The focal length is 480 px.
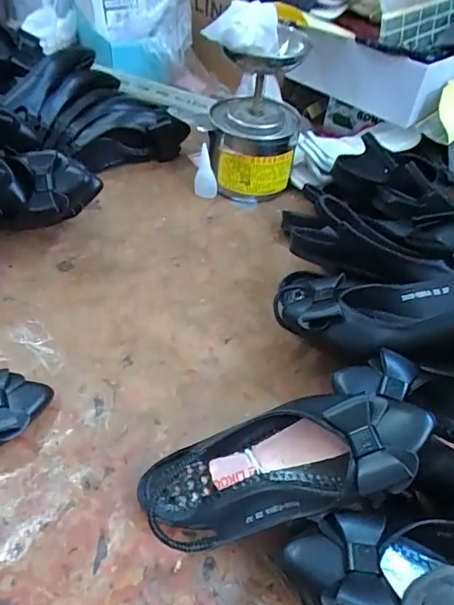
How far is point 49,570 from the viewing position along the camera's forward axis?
390mm

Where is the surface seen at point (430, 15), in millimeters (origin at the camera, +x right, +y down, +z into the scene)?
(334, -472, 795)

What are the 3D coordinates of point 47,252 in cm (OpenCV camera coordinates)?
(-24.1, -6.7, 65.0)

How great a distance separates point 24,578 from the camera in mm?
384

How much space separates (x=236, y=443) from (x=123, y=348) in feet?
0.627

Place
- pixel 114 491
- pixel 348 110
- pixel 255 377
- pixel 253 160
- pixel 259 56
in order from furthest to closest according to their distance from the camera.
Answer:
pixel 348 110 → pixel 253 160 → pixel 259 56 → pixel 255 377 → pixel 114 491

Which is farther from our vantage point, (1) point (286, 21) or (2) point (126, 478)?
(1) point (286, 21)

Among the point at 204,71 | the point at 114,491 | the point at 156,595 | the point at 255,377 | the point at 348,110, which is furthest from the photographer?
the point at 204,71

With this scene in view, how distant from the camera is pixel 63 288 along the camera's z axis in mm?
611

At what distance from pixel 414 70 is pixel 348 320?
1.507 feet

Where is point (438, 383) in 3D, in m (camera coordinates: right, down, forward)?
(0.193, 0.074, 0.442)

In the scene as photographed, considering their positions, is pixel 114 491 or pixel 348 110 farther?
pixel 348 110

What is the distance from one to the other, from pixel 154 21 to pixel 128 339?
2.243 feet

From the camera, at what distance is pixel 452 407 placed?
1.418ft

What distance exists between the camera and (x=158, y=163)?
80.9 cm

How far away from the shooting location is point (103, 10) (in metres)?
0.987

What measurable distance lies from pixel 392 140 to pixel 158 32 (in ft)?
1.603

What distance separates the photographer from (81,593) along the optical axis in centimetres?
38.2

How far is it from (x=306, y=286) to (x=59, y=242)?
0.356m

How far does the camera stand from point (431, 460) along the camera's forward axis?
397 millimetres

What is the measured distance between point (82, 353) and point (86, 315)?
0.063 meters

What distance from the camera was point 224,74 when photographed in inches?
40.24

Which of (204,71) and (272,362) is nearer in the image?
(272,362)
